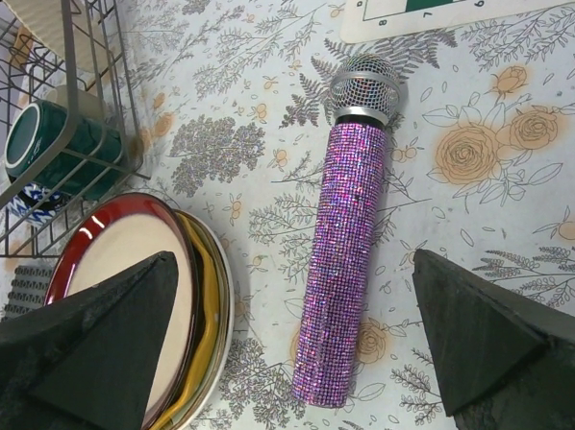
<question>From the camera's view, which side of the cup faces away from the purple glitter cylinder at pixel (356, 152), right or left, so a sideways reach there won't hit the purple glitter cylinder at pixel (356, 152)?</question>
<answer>left</answer>
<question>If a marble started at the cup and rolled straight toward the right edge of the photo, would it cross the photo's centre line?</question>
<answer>yes</answer>
